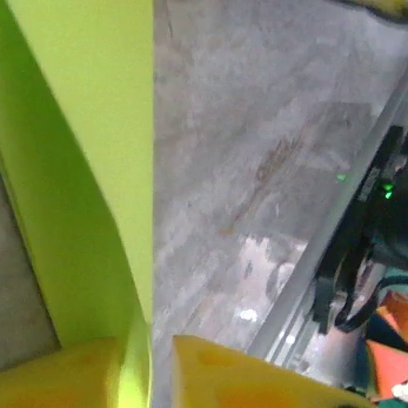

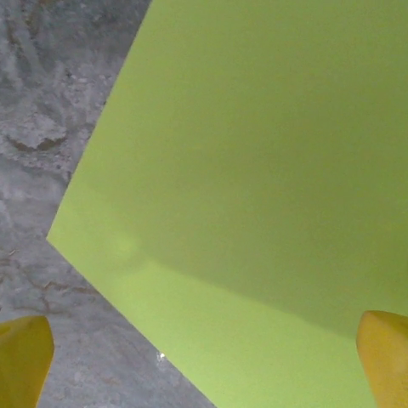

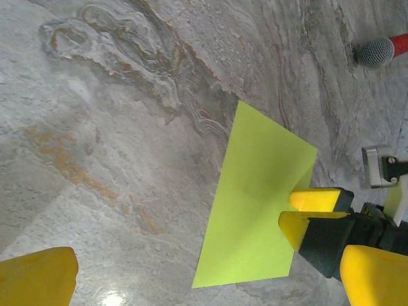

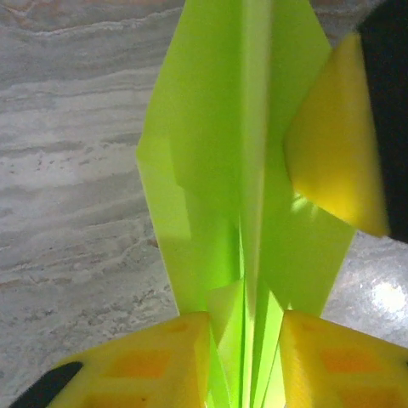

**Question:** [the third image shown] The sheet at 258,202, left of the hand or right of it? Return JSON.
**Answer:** {"value": "right"}

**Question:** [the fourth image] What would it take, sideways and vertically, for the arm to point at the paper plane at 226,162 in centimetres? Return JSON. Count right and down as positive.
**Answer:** {"right_cm": -0.4, "down_cm": -4.5}

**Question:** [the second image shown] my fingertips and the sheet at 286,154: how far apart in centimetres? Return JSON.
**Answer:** {"value_cm": 6.1}

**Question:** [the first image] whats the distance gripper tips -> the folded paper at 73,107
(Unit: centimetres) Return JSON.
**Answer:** {"value_cm": 5.4}

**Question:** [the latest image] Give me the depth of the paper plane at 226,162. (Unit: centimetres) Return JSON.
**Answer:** {"value_cm": 8.3}

